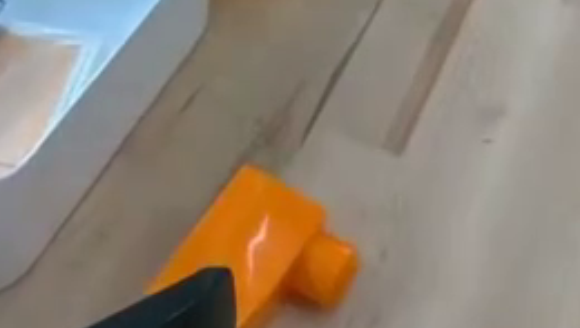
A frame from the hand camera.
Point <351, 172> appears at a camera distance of 324 mm.
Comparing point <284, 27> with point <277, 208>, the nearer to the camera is point <277, 208>.
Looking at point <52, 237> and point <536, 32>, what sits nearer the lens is point <52, 237>.
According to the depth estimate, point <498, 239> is 307 mm from the camera.
